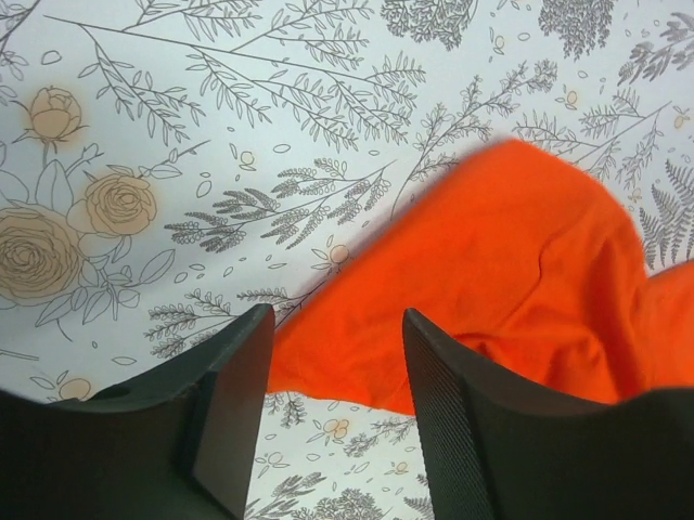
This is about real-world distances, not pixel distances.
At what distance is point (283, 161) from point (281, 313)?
0.076 m

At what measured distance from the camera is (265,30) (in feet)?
0.580

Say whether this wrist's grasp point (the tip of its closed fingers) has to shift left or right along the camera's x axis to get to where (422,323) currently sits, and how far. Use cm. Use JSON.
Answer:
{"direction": "right", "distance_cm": 2.6}

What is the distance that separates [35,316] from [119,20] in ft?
0.404

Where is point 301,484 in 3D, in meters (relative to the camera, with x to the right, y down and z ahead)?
(-0.022, 0.136, 0.260)

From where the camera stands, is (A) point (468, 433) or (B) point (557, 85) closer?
(A) point (468, 433)

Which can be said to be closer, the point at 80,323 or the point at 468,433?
the point at 468,433

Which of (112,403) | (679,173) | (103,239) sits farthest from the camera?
(679,173)

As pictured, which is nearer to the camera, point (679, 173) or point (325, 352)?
point (325, 352)

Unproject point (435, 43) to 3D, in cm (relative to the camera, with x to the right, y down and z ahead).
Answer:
(4.8, -10.8, 20.8)

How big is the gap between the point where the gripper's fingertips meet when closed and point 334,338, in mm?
76

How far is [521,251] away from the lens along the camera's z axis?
0.841ft

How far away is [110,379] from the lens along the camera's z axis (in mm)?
195

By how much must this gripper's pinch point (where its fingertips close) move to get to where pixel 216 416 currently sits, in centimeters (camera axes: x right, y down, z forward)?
(-2.3, 1.3, -6.4)

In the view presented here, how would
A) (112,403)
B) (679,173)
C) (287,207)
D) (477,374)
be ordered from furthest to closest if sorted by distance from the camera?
1. (679,173)
2. (287,207)
3. (477,374)
4. (112,403)

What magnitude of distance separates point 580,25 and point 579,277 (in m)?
0.153

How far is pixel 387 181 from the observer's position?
0.722 feet

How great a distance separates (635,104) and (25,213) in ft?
1.127

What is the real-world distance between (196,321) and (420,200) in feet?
0.429

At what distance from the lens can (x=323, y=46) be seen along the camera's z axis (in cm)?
18.8

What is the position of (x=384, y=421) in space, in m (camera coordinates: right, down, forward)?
(0.029, 0.101, 0.270)

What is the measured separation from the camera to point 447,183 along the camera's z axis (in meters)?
0.227

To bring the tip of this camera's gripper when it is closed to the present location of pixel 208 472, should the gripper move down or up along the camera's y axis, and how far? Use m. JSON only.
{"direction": "down", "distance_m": 0.022}

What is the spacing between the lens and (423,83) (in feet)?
0.694

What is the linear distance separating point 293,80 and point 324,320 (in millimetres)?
114

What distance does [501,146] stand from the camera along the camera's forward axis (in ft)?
0.765

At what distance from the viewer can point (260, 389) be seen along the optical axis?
0.430ft
